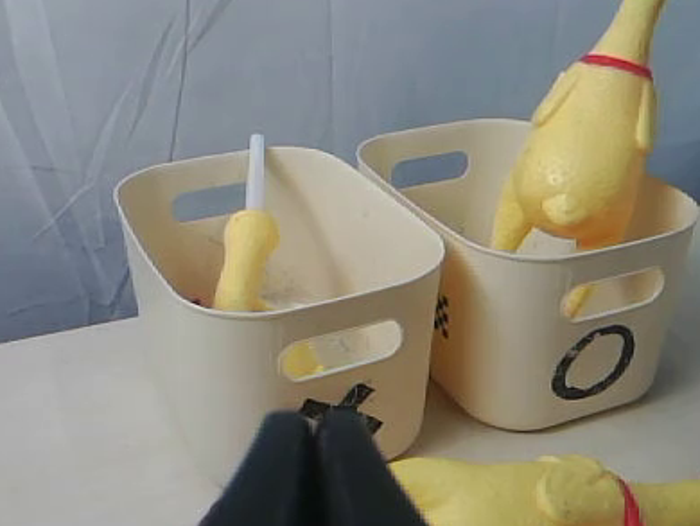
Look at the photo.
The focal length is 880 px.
1. Is point (115,519) or is point (218,15) the farther one from the camera?
Point (218,15)
2. Which of the two, point (149,18) or point (697,413), is further from the camera?
Point (149,18)
3. Compute the norm of the vector from point (562,482) to point (187,437).
Around 0.23m
4. Camera-wise, point (187,437) or point (329,15), which is closer?
Point (187,437)
5. Work out how far point (562,482) is from the camera's viewpoint.
Around 0.49m
